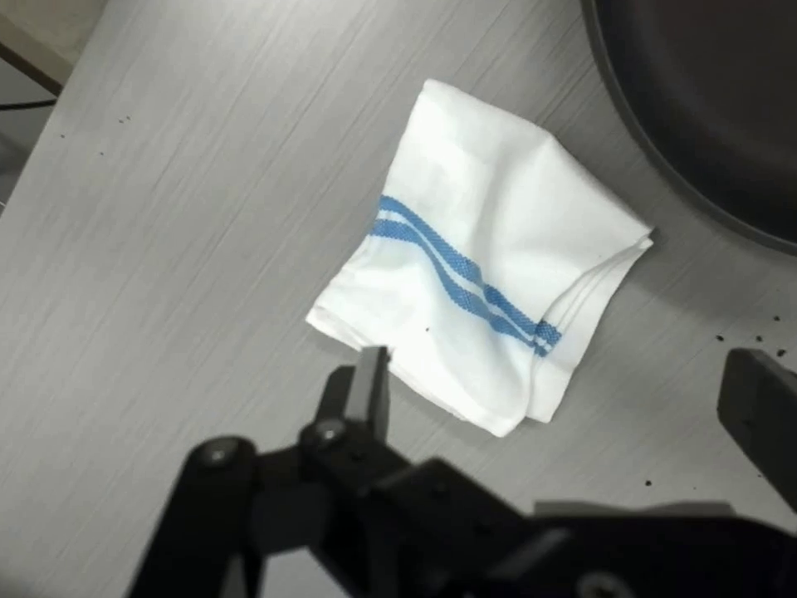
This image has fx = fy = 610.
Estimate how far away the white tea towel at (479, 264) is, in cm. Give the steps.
Physical size ≈ 17.3 cm
Endpoints: (410, 386), (553, 137)
Size in the image = √((553 − 410)² + (386 − 137)²) = 287 px
Depth = focal length × physical size / size in the image = 610 × 17.3 / 287 = 36.8 cm
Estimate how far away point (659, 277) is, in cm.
35.8
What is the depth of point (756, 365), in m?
0.148
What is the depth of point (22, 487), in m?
0.437
